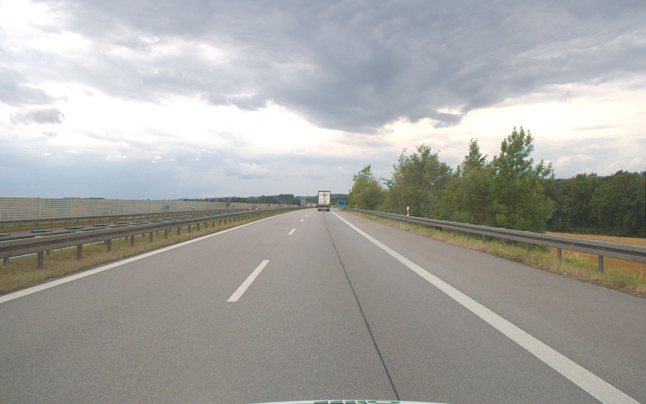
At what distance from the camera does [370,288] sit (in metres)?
9.68

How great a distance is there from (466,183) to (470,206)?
11.3 ft

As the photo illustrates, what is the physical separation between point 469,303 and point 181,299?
176 inches

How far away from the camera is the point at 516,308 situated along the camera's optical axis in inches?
313

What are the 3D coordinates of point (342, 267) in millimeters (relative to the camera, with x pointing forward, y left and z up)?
(12737, -339, -1539)

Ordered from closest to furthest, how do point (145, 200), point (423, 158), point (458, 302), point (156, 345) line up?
point (156, 345)
point (458, 302)
point (423, 158)
point (145, 200)

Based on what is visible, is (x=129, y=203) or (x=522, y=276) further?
(x=129, y=203)

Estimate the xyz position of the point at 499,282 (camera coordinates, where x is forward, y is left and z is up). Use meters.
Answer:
(10.67, -3.36, -1.56)

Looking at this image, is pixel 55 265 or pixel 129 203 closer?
pixel 55 265

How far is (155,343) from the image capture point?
5.82 meters

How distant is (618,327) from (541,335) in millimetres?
1197

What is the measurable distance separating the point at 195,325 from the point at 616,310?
5925 millimetres

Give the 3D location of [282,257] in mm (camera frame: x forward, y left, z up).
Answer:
(14854, 1259, -1539)

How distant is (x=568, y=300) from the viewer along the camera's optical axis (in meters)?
8.72

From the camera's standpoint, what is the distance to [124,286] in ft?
31.8

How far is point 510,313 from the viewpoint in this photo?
7.62m

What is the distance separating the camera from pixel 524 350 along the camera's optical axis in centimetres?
573

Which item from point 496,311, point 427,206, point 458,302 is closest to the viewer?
point 496,311

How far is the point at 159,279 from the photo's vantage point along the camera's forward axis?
10647mm

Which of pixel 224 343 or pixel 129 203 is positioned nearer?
pixel 224 343

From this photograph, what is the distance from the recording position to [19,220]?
3701 cm

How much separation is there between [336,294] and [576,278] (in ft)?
17.8

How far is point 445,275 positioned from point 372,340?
5.80 metres
